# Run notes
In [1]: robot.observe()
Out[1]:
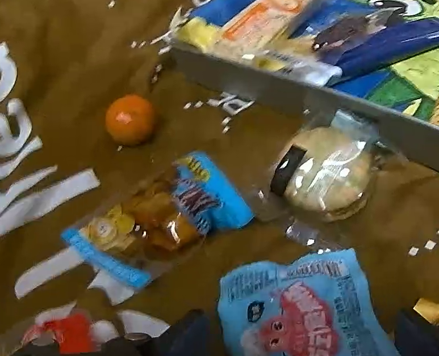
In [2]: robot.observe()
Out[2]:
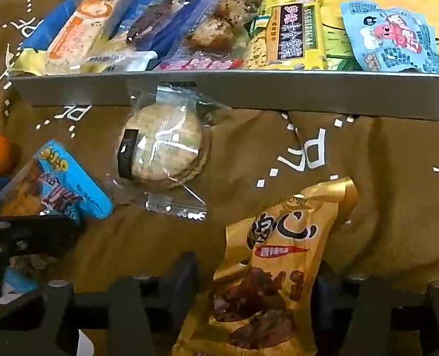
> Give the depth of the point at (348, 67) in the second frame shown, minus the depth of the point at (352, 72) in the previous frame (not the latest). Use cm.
-4.9 centimetres.
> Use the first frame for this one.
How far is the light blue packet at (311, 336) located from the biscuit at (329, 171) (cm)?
8.6 centimetres.
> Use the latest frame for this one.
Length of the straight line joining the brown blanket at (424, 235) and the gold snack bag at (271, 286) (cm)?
6.9 centimetres.
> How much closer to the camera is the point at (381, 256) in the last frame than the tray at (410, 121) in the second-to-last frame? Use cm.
4.6 centimetres.
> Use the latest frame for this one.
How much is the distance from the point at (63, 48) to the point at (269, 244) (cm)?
23.5 centimetres.
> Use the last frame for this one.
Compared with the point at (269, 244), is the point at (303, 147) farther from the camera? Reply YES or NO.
YES.
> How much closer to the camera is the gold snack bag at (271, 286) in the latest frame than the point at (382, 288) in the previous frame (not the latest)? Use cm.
5.0 centimetres.
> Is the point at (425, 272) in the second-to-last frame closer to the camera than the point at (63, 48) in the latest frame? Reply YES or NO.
YES.
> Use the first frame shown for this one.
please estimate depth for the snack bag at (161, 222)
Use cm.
20.7 centimetres.
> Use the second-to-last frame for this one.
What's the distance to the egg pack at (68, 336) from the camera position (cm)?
15.4 centimetres.
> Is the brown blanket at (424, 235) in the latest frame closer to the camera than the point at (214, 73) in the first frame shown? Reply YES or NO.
YES.
